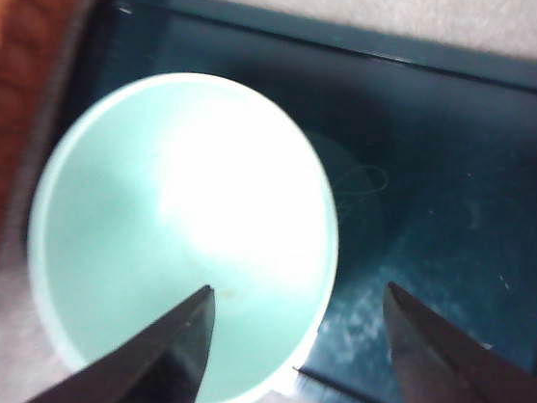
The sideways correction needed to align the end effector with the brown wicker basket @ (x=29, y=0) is 5 in to the left.
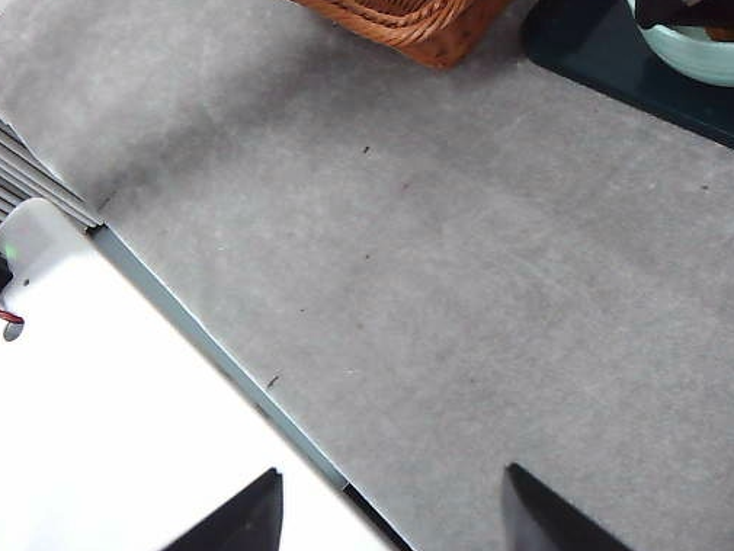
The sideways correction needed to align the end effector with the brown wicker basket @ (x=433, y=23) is 1 in to the right.
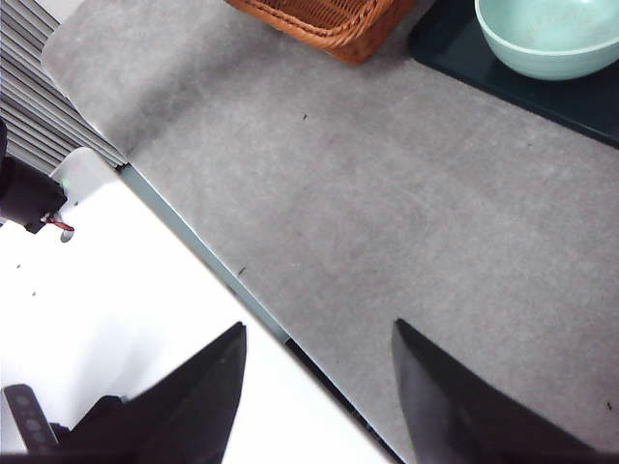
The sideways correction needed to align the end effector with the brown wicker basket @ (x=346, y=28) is 1 in to the right.
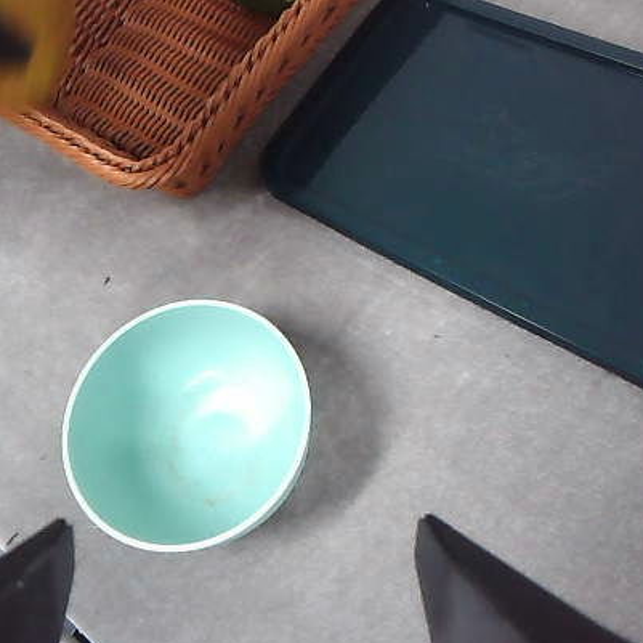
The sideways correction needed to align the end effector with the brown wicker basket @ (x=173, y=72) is 2 in to the left.
